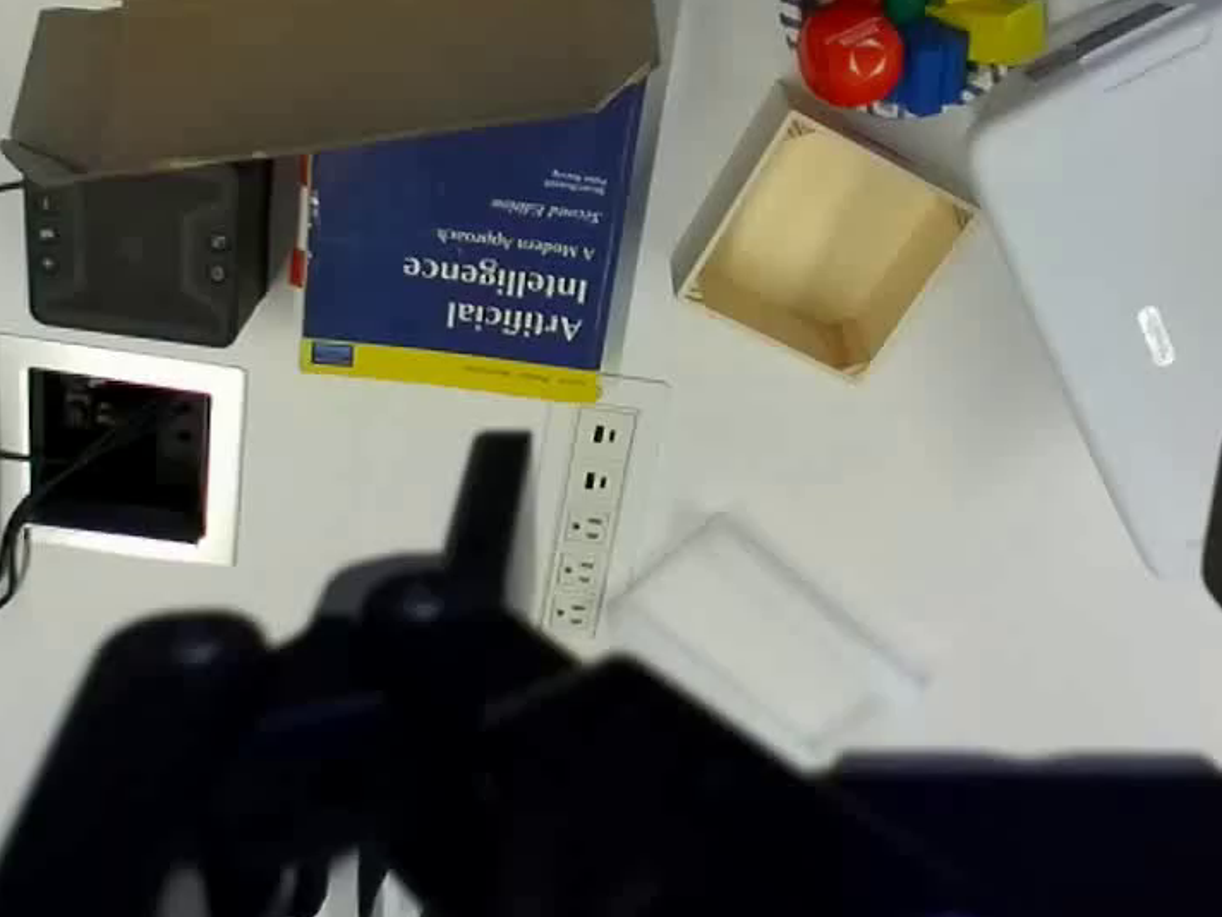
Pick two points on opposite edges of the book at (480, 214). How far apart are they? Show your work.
True size ~ 18.1 cm
Endpoints: (311, 195), (620, 230)
Size in the image = sqrt((620 - 311)**2 + (230 - 195)**2) = 311 px
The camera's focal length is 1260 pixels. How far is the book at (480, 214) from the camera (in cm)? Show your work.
Distance from the camera = focal length * true size / size in the image = 1260 * 18.1 / 311 = 73.3 cm
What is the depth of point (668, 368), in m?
0.831
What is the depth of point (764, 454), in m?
0.862
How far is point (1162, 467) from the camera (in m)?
0.746
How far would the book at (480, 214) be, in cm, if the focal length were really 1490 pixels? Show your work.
Distance from the camera = focal length * true size / size in the image = 1490 * 18.1 / 311 = 86.7 cm
